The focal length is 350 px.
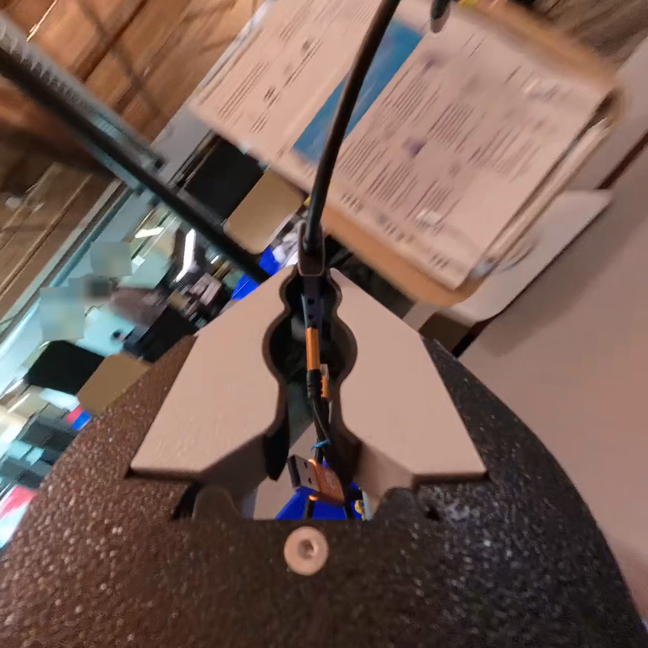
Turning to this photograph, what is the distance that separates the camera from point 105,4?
10.221ft

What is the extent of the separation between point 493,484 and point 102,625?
0.201 feet

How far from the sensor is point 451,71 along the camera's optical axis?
0.422 metres

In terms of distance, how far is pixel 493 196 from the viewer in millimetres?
406

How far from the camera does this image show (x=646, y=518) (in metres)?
0.267

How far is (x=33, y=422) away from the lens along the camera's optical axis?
2152mm

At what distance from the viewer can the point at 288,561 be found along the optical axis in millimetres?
51

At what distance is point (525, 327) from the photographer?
44.2 cm

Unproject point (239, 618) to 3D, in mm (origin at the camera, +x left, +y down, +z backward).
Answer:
(11, 36, -45)

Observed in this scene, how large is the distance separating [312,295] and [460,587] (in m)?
0.098

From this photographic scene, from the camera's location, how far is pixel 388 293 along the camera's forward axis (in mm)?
2350

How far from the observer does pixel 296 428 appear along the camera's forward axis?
1.815 meters

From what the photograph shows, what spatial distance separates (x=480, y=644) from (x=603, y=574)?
0.024 meters

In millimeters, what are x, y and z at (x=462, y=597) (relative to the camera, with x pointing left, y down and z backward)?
(-18, 35, -48)

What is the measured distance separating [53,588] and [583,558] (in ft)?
0.248

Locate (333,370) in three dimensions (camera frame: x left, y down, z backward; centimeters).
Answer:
(-0.7, 3.7, -29.9)
